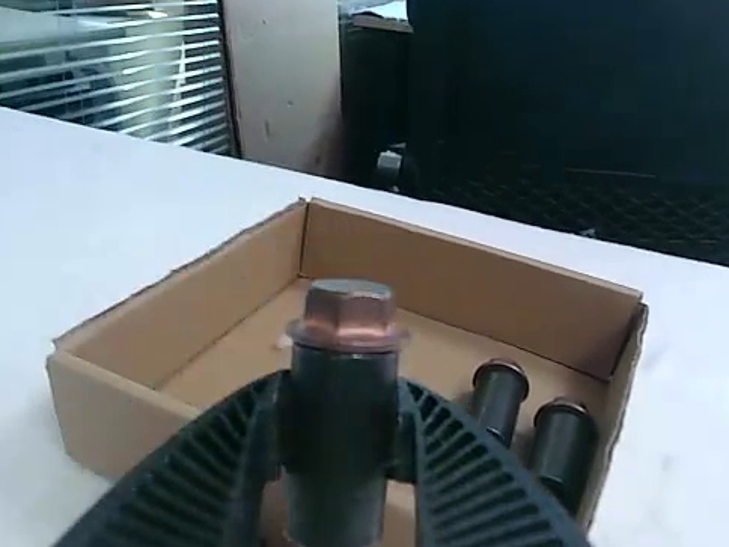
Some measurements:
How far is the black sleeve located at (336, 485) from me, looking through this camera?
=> 4.6 in
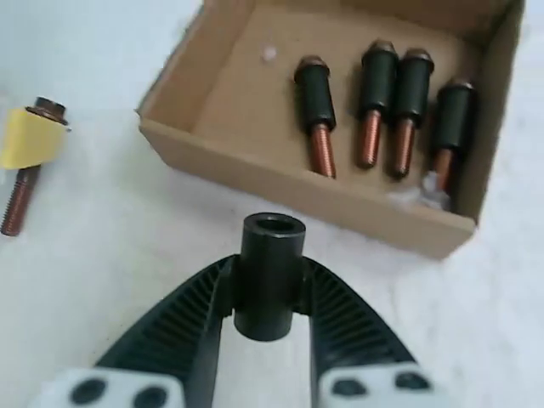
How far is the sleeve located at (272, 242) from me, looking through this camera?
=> 4.3 in
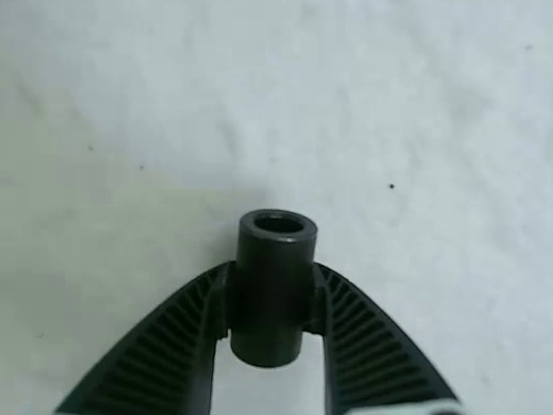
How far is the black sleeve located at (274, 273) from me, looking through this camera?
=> 4.4 in
